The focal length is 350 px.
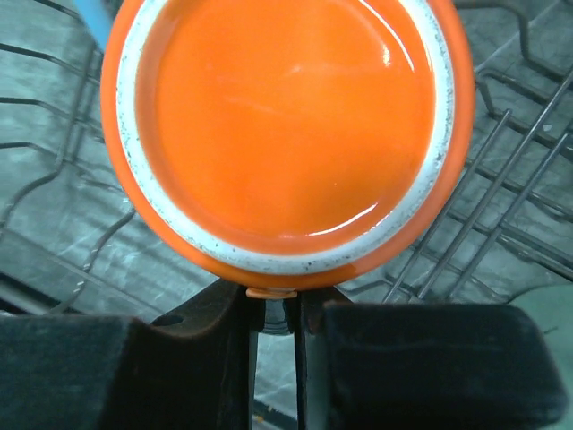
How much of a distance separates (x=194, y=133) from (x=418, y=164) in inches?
2.23

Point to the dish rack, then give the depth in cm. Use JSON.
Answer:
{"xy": [519, 179], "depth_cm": 19.7}

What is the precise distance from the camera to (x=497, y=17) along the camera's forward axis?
0.589 ft

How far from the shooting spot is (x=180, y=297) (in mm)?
250

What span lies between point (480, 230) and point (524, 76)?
0.283ft

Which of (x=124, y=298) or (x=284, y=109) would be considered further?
(x=124, y=298)

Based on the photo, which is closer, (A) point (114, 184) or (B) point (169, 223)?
(B) point (169, 223)

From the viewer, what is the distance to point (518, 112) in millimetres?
189

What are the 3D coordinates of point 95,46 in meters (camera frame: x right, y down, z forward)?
(-0.121, -0.101, 0.212)

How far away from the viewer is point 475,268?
213 millimetres

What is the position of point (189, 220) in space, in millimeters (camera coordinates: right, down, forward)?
(-26, 2, 87)

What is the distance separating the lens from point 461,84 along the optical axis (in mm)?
83

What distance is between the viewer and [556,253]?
0.204 metres

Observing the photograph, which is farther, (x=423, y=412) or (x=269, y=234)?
(x=269, y=234)

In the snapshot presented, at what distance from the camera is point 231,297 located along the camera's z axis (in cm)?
8.7

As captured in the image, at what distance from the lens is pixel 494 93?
188mm

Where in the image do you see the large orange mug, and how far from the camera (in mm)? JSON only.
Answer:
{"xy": [286, 125], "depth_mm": 89}

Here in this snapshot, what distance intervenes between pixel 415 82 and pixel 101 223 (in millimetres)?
231

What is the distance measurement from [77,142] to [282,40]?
0.658 ft
